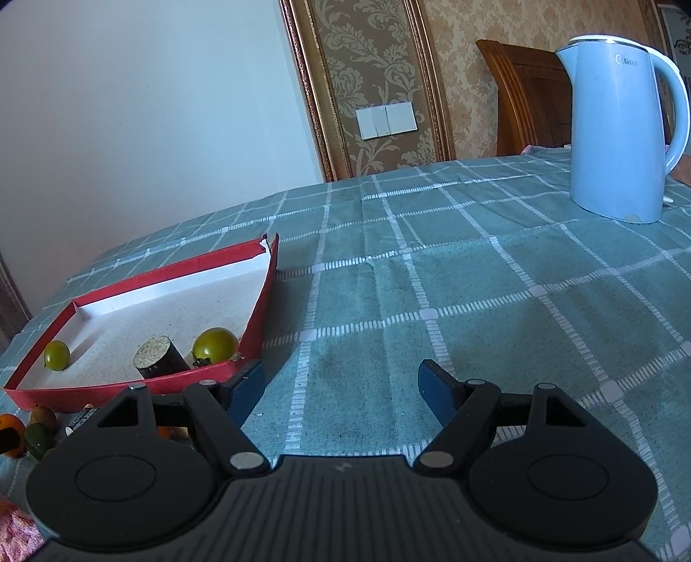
The z-distance from the camera to the dark cut cylinder @ (160, 358) is 191mm.
The distance between the lens and the wooden headboard @ (527, 95) is 820mm.
From the viewpoint of this photo, the surface at (380, 190) is 522mm away.
Measured from the camera, the surface at (552, 315) is 194mm away.
Between the surface at (237, 215) and the surface at (552, 315), the distance is 557mm.
